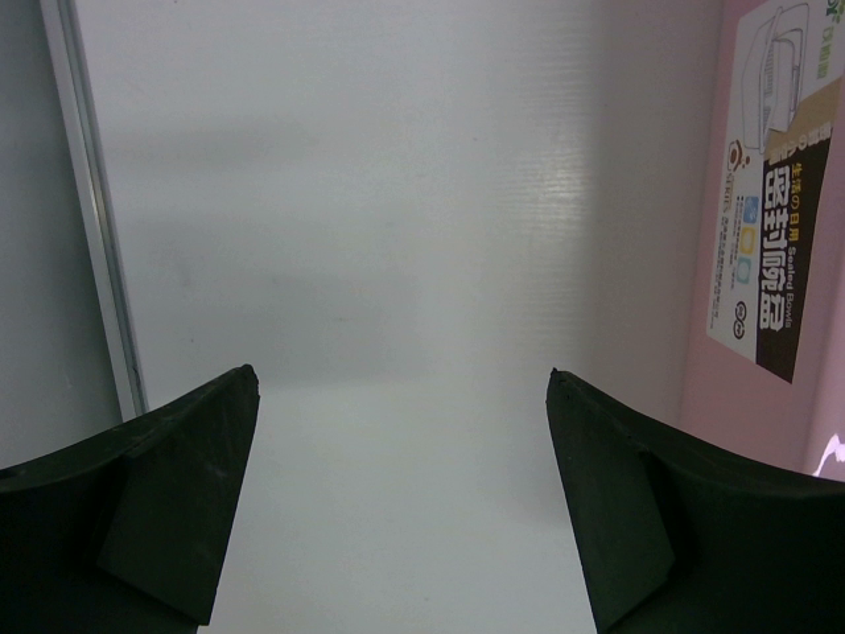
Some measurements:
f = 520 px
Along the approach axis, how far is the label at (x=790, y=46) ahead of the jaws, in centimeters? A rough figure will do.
13 cm
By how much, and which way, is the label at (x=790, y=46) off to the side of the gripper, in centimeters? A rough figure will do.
Right 15 cm
